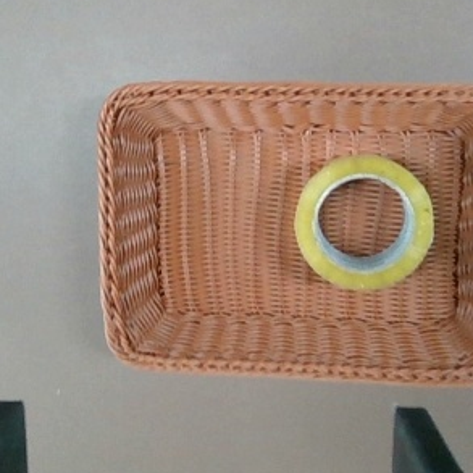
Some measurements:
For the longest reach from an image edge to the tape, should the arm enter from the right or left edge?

left

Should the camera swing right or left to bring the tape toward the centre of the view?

right

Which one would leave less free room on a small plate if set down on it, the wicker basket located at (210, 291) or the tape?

the wicker basket

